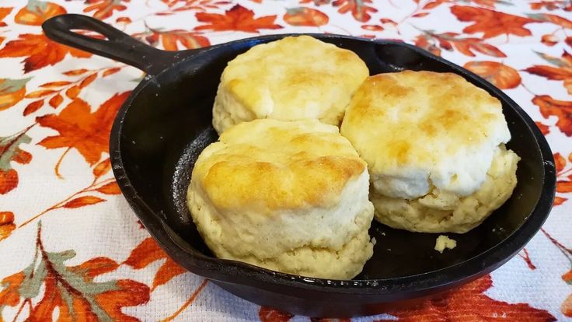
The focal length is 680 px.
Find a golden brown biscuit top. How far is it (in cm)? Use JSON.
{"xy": [277, 166], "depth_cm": 27.1}
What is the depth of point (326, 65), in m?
0.337
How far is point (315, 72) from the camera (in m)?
0.329
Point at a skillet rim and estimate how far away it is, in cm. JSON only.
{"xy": [336, 285], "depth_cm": 23.9}
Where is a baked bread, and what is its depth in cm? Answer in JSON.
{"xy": [284, 198], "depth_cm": 25.6}
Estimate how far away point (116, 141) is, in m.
0.296
